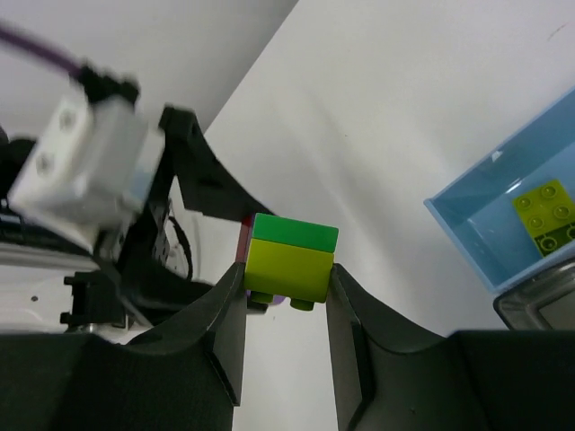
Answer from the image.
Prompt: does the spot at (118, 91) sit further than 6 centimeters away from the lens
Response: yes

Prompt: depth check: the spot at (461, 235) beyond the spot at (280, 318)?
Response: no

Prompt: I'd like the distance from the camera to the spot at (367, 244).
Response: about 35.7 centimeters

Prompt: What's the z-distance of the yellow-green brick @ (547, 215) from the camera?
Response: about 23.9 centimeters

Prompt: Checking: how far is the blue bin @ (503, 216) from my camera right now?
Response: about 27.5 centimeters

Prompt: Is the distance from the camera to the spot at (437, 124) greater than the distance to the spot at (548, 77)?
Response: yes

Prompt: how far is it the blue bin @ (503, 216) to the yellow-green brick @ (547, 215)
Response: about 3.7 centimeters

